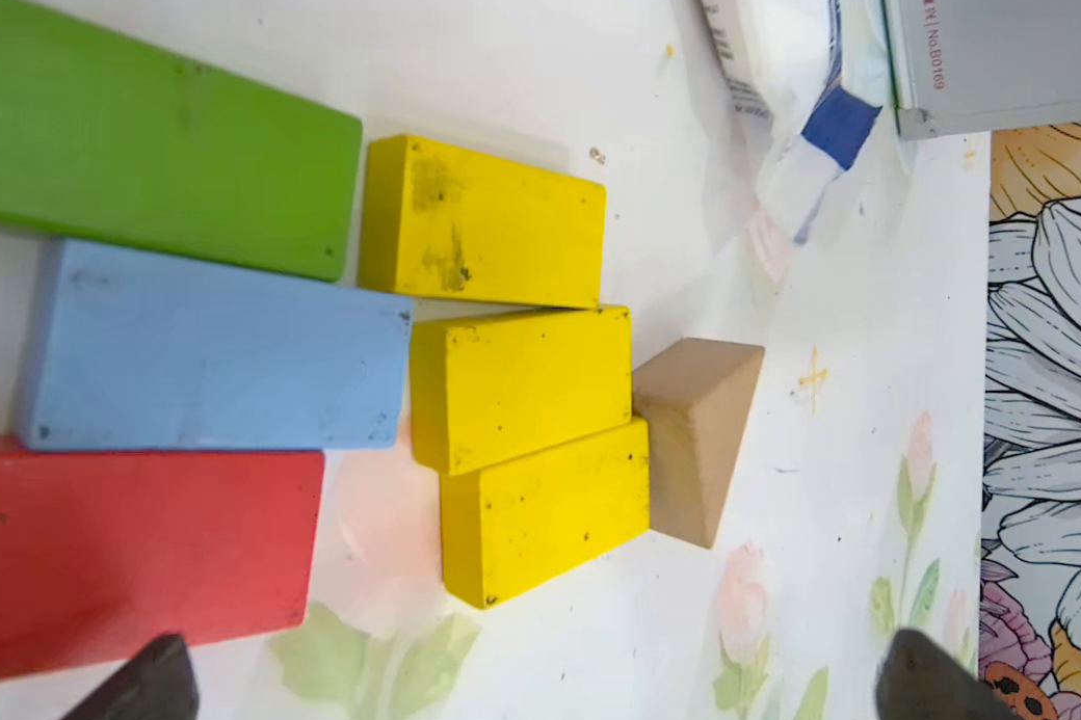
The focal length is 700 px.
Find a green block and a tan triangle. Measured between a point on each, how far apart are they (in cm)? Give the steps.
Green block: pixel (100, 138), depth ≈ 10.6 cm
Tan triangle: pixel (695, 385), depth ≈ 19.5 cm
Difference in the image plane ≈ 11.9 cm
Depth difference = 19.5 − 10.6 = 8.9 cm
Distance = √(difference in the image plane² + depth difference²) = √(11.9² + 8.9²) = 14.9 cm
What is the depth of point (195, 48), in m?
0.127
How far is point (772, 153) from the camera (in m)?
0.227
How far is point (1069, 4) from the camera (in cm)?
28.4
